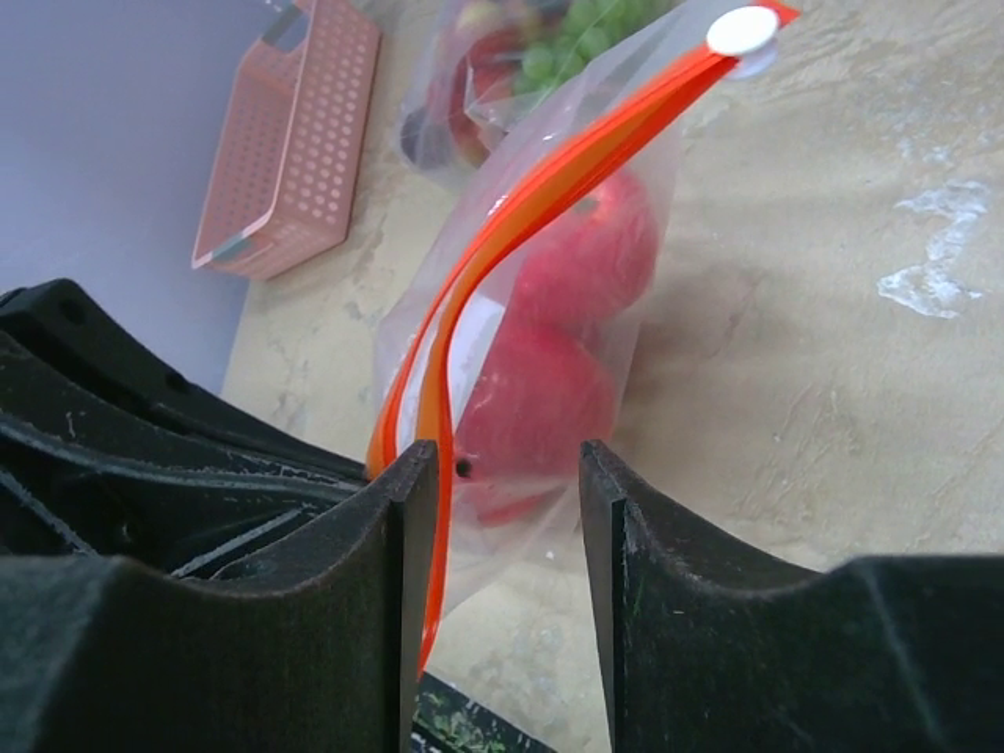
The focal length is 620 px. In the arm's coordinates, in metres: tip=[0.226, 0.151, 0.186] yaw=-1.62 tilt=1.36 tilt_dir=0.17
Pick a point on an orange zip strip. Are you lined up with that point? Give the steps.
Orange zip strip: pixel (590, 156)
Going straight down, the gripper lands at: (793, 526)
Offset right in the image ≈ 0.036 m (as if seen from straight overhead; perspective puts the point's pixel left of the landing spot)
Offset up in the image ≈ 0.063 m
Image right, in the arm's axes = (cos(yaw), sin(yaw)) = (cos(-1.62), sin(-1.62)) = (-0.049, -0.999)
Image up, in the arm's axes = (-sin(yaw), cos(yaw)) = (0.999, -0.049)
Move = offset right × image right + offset up × image up = 0.036 × (-0.049, -0.999) + 0.063 × (0.999, -0.049) = (0.061, -0.039) m
Target = tip + move = (0.226, 0.151) + (0.061, -0.039) = (0.287, 0.112) m
Length of the move = √(0.061² + (-0.039)²) = 0.072 m
Lined up (within 0.02 m)? 0.072 ≥ 0.02, so no
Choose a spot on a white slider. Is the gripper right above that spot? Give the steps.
White slider: pixel (744, 32)
Going straight down, the gripper lands at: (793, 526)
Offset right in the image ≈ 0.073 m (as if seen from straight overhead; perspective puts the point's pixel left of the landing spot)
Offset up in the image ≈ 0.076 m
Image right, in the arm's axes = (cos(yaw), sin(yaw)) = (cos(-1.62), sin(-1.62)) = (-0.049, -0.999)
Image up, in the arm's axes = (-sin(yaw), cos(yaw)) = (0.999, -0.049)
Move = offset right × image right + offset up × image up = 0.073 × (-0.049, -0.999) + 0.076 × (0.999, -0.049) = (0.072, -0.077) m
Target = tip + move = (0.226, 0.151) + (0.072, -0.077) = (0.298, 0.074) m
Length of the move = √(0.072² + (-0.077)²) = 0.105 m
Lined up (within 0.02 m)? 0.105 ≥ 0.02, so no
